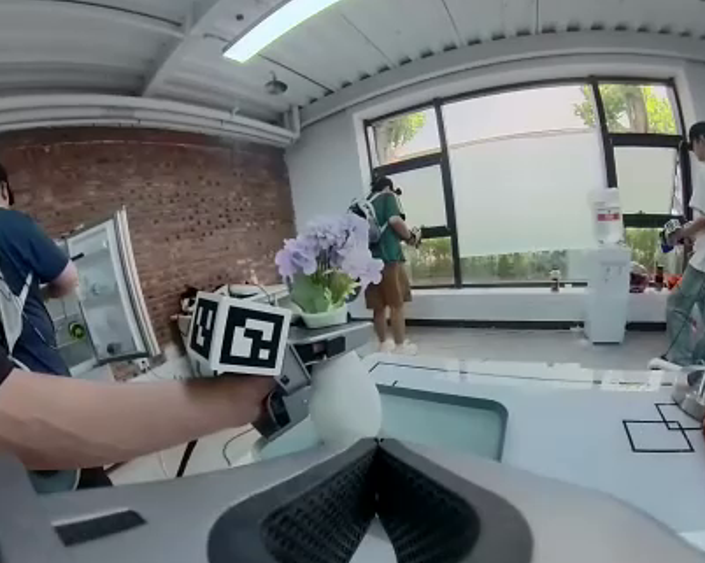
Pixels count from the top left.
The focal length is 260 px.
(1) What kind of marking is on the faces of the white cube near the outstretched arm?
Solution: Black-and-white square marker codes
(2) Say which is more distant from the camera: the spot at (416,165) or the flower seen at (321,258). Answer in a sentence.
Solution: The spot at (416,165) is further away.
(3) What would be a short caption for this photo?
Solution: Gripper's view of a busy workroom
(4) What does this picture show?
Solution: A wide-angle view from a gripper shows a room with a brick wall and large windows, where an arm reaches in beside a white vase and purple flowers while several people stand in the background.
